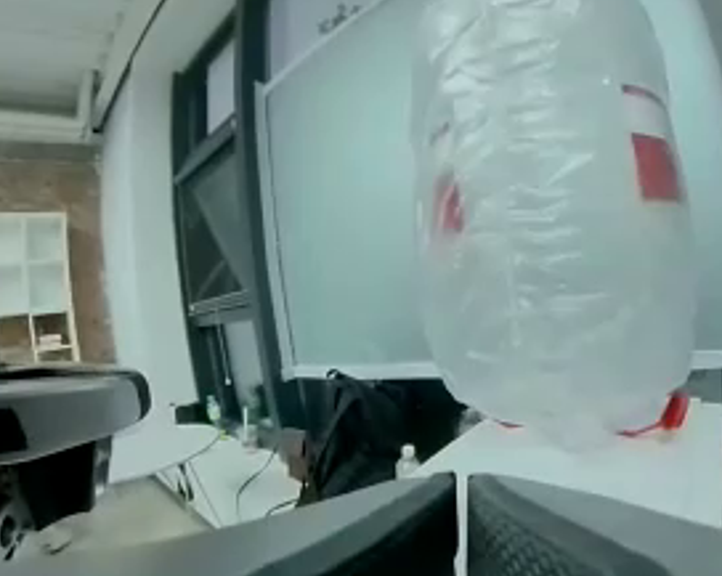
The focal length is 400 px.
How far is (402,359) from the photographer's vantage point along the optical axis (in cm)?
135.7

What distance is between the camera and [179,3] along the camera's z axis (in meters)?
2.048

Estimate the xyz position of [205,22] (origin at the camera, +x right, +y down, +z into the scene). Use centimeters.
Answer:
(-102.3, -159.6, 220.9)

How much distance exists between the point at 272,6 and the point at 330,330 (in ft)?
5.691

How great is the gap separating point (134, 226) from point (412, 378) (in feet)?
7.090

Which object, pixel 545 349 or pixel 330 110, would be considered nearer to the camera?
pixel 545 349

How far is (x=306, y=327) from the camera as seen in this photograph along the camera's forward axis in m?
1.771

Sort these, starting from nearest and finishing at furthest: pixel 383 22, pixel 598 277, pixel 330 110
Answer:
1. pixel 598 277
2. pixel 383 22
3. pixel 330 110

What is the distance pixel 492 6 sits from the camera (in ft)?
1.040

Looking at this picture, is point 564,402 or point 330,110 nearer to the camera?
point 564,402

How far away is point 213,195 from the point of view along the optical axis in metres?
2.341

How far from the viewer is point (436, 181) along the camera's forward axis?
0.388 meters

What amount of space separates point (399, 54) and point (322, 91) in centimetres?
42.4

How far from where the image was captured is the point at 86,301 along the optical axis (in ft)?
10.745

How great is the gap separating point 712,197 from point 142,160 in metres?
3.046

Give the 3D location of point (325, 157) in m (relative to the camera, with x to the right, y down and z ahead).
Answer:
(-0.152, -0.511, 1.566)

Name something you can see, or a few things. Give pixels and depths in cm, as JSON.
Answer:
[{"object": "bottle", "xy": [548, 205], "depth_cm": 29.8}]

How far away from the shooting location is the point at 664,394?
297mm
